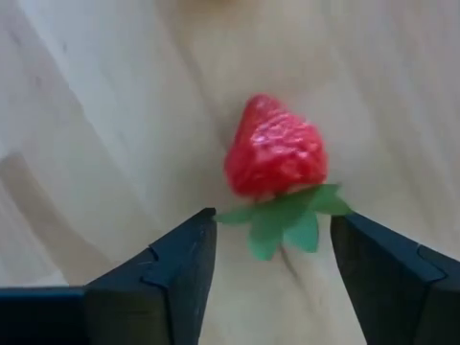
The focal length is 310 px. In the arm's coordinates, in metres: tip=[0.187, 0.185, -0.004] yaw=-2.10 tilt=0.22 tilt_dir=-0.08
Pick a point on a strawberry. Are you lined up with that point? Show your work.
Strawberry: at (275, 160)
Where the gripper would land: (281, 220)
Offset right in the picture ≈ -0.002 m
Offset up in the picture ≈ 0.024 m
Picture right, in the arm's axes = (cos(yaw), sin(yaw)) = (cos(-2.10), sin(-2.10)) = (-0.505, -0.863)
Picture up, in the arm's axes = (-sin(yaw), cos(yaw)) = (0.863, -0.505)
Move = offset right · picture right + offset up · picture up = -0.002 · (-0.505, -0.863) + 0.024 · (0.863, -0.505) = (0.022, -0.010) m
New position = tip + move = (0.187, 0.185) + (0.022, -0.010) = (0.209, 0.175) m
Length of the move = √(0.022² + (-0.010)²) = 0.024 m
Lined up (within 0.02 m)? 0.024 ≥ 0.02, so no
